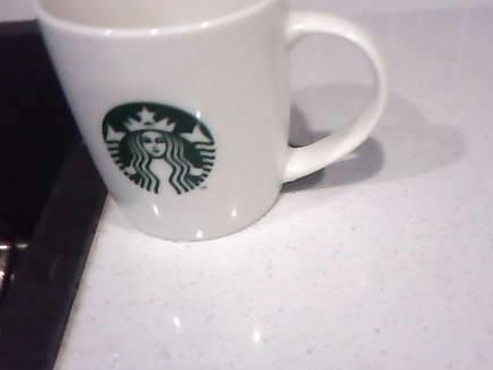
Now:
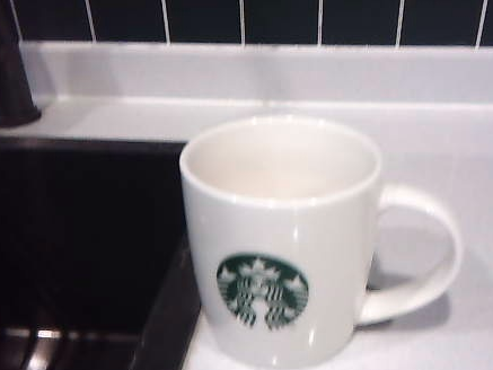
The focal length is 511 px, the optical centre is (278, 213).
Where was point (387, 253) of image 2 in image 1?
[315, 111]
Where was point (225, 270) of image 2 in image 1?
[110, 130]
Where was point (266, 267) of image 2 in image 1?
[157, 120]
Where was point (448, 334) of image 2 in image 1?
[381, 183]
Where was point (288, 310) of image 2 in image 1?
[194, 170]
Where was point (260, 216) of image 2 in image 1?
[136, 48]
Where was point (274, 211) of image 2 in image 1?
[153, 40]
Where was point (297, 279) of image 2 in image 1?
[197, 130]
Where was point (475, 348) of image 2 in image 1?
[409, 193]
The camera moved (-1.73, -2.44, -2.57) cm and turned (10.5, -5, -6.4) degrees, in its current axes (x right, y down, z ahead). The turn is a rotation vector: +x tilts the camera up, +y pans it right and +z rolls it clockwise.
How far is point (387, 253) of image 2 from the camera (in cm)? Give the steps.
In image 1: (315, 111)
Lens distortion: small
Without the rotation = (315, 111) rotated by (-10.5, 5, 6.4) degrees = (365, 212)
Disparity in y = 212 - 253 = -41 px
Pixels from centre = 212 - 213 = -1 px
Depth = (focal length * move down - pixels from centre * move ahead) / disparity = (511 * (-2.44) - (-1) * (-2.57)) / (-41) = (-1246.84 - 2.57) / (-41) = -1249.41 / (-41) = 30.5 cm
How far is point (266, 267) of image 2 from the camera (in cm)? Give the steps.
In image 1: (157, 120)
Lens distortion: small
Without the rotation = (157, 120) rotated by (-10.5, 5, 6.4) degrees = (211, 205)
Disparity in y = 205 - 267 = -62 px
Pixels from centre = 205 - 213 = -8 px
Depth = (focal length * move down - pixels from centre * move ahead) / disparity = (511 * (-2.44) - (-8) * (-2.57)) / (-62) = (-1246.84 - 20.56) / (-62) = -1267.4 / (-62) = 20.4 cm
